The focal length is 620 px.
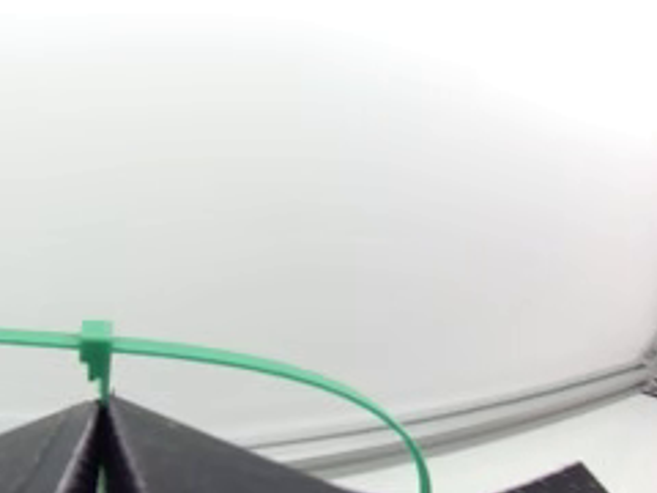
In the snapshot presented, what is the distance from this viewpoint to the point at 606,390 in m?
0.852

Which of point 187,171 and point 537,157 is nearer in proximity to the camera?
point 187,171

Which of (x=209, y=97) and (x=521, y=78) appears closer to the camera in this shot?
(x=209, y=97)

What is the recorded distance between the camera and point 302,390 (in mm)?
580

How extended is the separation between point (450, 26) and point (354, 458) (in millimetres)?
407

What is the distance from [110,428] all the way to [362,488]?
0.552 metres

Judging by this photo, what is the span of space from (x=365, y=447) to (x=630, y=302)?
1.685 feet

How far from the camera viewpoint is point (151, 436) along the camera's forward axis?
77 mm

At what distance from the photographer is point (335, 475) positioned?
591 millimetres

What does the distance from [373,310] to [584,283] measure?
1.139 feet

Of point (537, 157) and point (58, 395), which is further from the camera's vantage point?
point (537, 157)

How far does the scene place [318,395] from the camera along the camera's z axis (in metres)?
0.595

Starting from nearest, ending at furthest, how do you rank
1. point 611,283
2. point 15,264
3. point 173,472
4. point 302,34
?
point 173,472
point 15,264
point 302,34
point 611,283

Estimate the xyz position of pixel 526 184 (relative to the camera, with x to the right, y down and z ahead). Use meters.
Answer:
(0.210, -0.061, 0.622)

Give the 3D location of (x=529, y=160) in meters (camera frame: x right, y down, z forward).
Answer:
(0.211, -0.084, 0.610)

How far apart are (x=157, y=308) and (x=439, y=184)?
271 millimetres

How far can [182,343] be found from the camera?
0.487m

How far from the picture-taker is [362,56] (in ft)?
1.518

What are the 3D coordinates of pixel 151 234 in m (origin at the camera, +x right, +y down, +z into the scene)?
(-0.127, -0.009, 0.434)

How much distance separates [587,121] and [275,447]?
469mm

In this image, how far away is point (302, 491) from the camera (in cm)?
5.6

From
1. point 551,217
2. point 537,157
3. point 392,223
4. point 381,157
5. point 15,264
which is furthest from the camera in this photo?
point 551,217

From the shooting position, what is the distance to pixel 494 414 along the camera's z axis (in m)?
0.711
